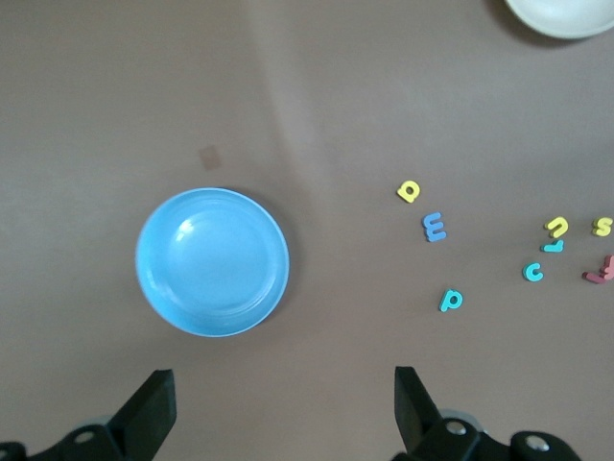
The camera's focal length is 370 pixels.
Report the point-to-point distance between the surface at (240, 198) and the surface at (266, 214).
About 1.5 in apart.
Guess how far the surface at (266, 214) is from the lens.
Approximately 18.8 in.
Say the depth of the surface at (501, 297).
I'd say 20.3 in.
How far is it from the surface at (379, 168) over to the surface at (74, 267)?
The distance is about 17.3 in.
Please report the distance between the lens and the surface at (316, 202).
Estimated at 19.6 in.
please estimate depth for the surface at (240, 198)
About 18.8 in from the camera.
